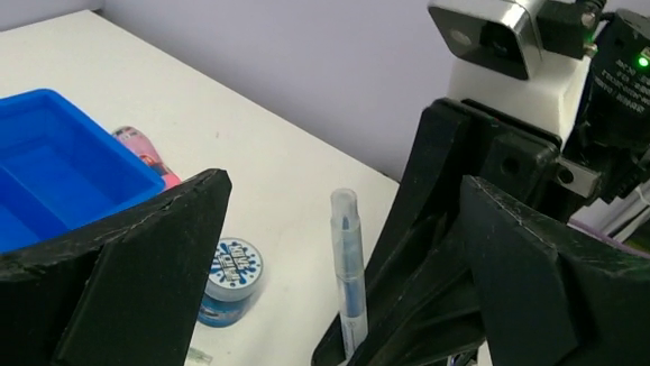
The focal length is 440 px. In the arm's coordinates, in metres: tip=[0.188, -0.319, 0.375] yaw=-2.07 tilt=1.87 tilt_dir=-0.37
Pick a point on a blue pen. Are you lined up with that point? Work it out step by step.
Blue pen: at (350, 318)
Where the gripper would land if lowered straight down: below the image
Gap right in the image ≈ 0.025 m
Gap up in the image ≈ -0.012 m, ignoring height (the point only appears above the landing spot because of the viewpoint)
Image right, in the arm's axes = (cos(yaw), sin(yaw)) = (cos(-2.07), sin(-2.07)) = (-0.479, -0.878)
Image up, in the arm's axes = (-sin(yaw), cos(yaw)) = (0.878, -0.479)
Move = gap right × image right + gap up × image up = 0.025 × (-0.479, -0.878) + (-0.012) × (0.878, -0.479) = (-0.023, -0.016) m
Goal = tip + move = (0.188, -0.319) + (-0.023, -0.016) = (0.165, -0.335) m
Distance to move = √((-0.023)² + (-0.016)²) = 0.028 m
Lined up (within 0.02 m)? 0.028 ≥ 0.02, so no
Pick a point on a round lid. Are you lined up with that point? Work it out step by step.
Round lid: at (236, 271)
Where the gripper would land if lowered straight down: below the image
Gap right in the image ≈ -0.012 m
Gap up in the image ≈ 0.178 m
Image right, in the arm's axes = (cos(yaw), sin(yaw)) = (cos(-2.07), sin(-2.07)) = (-0.479, -0.878)
Image up, in the arm's axes = (-sin(yaw), cos(yaw)) = (0.878, -0.479)
Move = gap right × image right + gap up × image up = -0.012 × (-0.479, -0.878) + 0.178 × (0.878, -0.479) = (0.162, -0.075) m
Goal = tip + move = (0.188, -0.319) + (0.162, -0.075) = (0.350, -0.394) m
Distance to move = √(0.162² + (-0.075)²) = 0.179 m
Lined up (within 0.02 m)? 0.179 ≥ 0.02, so no
